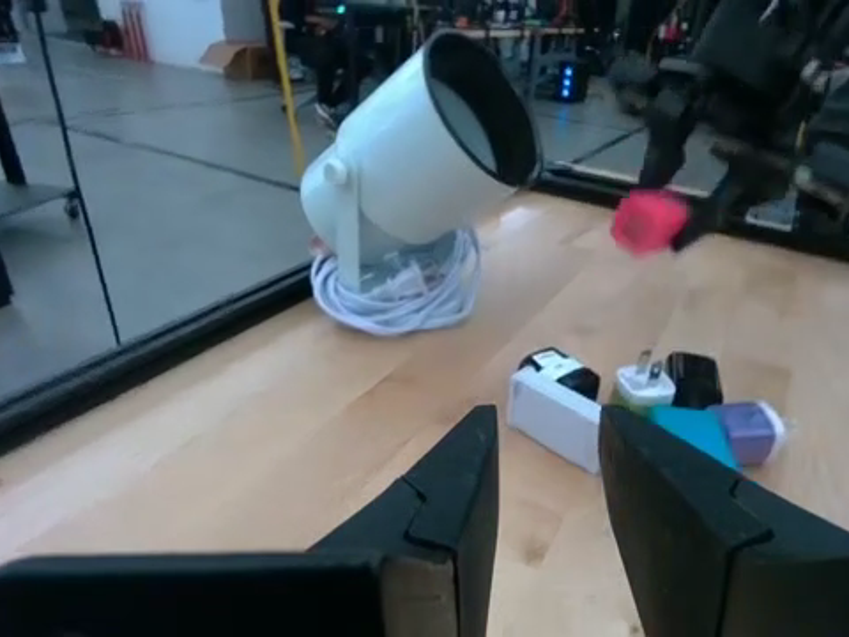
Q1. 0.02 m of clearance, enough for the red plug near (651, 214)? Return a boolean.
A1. False

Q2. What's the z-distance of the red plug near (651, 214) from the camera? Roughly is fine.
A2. Roughly 37 cm.

